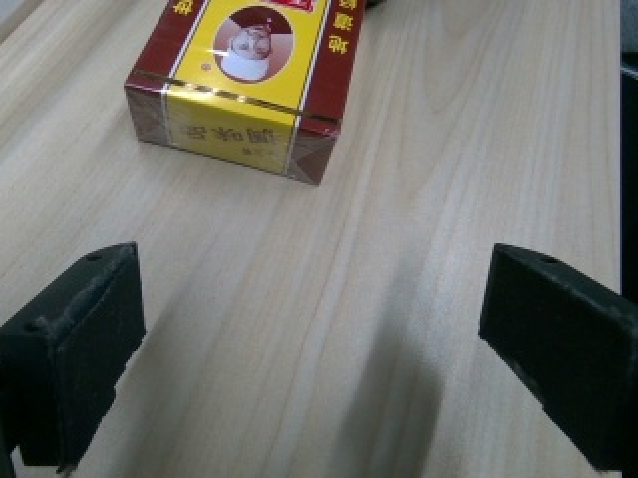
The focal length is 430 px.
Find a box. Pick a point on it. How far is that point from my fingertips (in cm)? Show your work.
Where the fingertips would meet: pixel (314, 263), depth ≈ 11.2 cm
Box: pixel (238, 80), depth ≈ 11.7 cm
Ahead = object depth - fingertip depth = 11.7 - 11.2 = 0.5 cm
Right of the fingertips ≈ -2.0 cm
Down from the fingertips ≈ -5.0 cm
Distance = √(ahead² + right² + down²) = √(0.5² + (-2.0)² + (-5.0)²) = 5.4 cm
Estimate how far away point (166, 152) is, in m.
0.14
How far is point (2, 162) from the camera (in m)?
0.13
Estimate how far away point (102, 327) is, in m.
0.07
